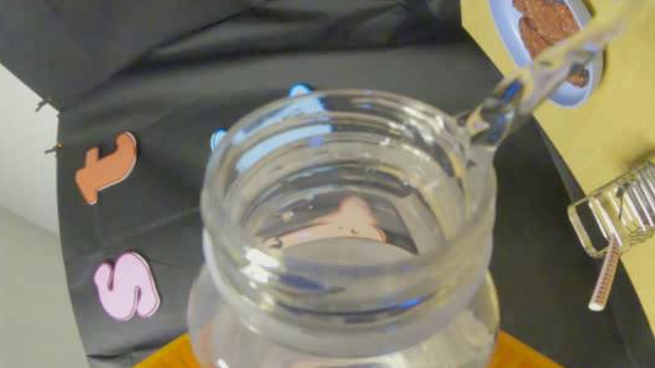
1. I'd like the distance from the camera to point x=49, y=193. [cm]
Approx. 210.1 centimetres.
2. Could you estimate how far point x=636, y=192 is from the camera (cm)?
Approx. 29.7 centimetres.
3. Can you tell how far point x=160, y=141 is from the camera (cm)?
Approx. 109.2 centimetres.
